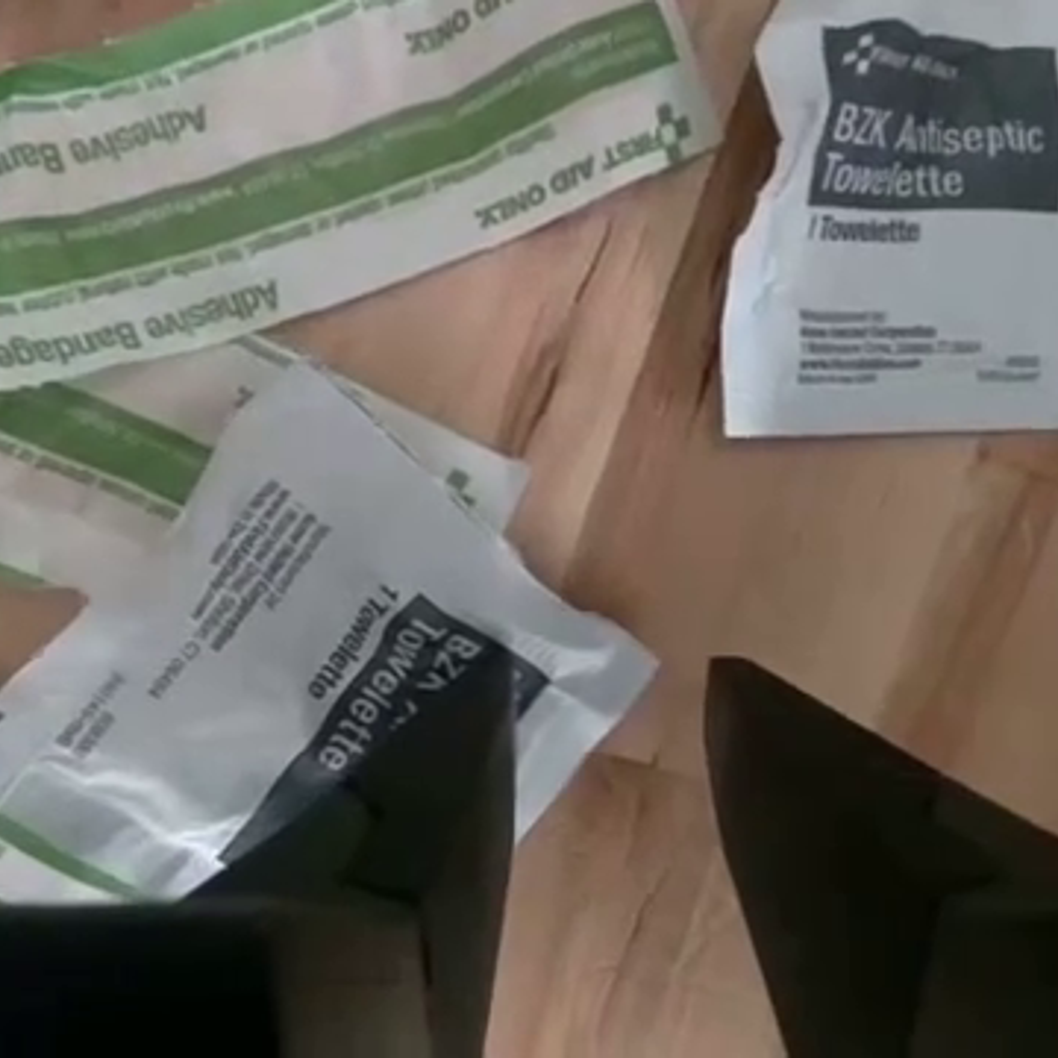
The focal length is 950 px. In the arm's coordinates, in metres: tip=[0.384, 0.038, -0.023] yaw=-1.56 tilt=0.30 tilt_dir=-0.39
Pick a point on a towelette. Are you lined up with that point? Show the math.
Towelette: pixel (321, 692)
Spot straight below the gripper: (624, 688)
Offset right in the image ≈ -0.032 m
Offset up in the image ≈ 0.005 m
Image right, in the arm's axes = (cos(yaw), sin(yaw)) = (cos(-1.56), sin(-1.56)) = (0.011, -1.000)
Image up, in the arm's axes = (-sin(yaw), cos(yaw)) = (1.000, 0.011)
Move = offset right × image right + offset up × image up = -0.032 × (0.011, -1.000) + 0.005 × (1.000, 0.011) = (0.005, 0.032) m
Target = tip + move = (0.384, 0.038) + (0.005, 0.032) = (0.389, 0.070) m
Distance to move = √(0.005² + 0.032²) = 0.032 m
Lined up (within 0.02 m)? 0.032 ≥ 0.02, so no
